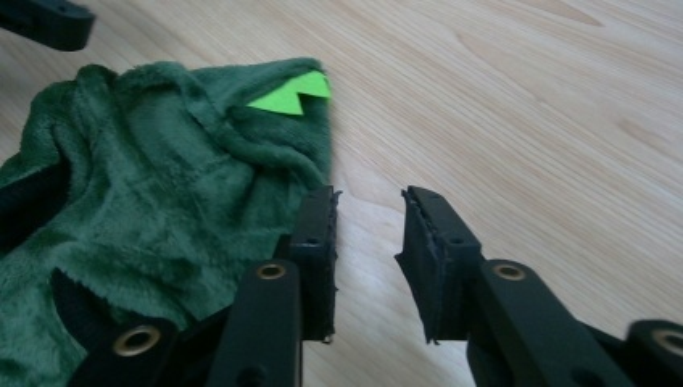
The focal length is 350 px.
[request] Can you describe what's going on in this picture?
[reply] A black two-fingered gripper reaches in over a pale surface with a wood-grain pattern. On the left lies a rumpled, plush dark green fabric item with bright green zigzag trim near one corner. Another dark piece pokes into view at the top left.
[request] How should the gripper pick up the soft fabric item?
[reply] Pinch a raised fold of the fabric gently and lift it slowly so it doesn't snag.
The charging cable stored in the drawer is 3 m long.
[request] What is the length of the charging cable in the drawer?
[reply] 3 m
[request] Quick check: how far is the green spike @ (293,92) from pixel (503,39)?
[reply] 11.8 cm
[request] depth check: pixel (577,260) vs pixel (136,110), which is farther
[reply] pixel (136,110)
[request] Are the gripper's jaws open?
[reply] Yes, they're open.
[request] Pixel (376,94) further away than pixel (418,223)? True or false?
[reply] true
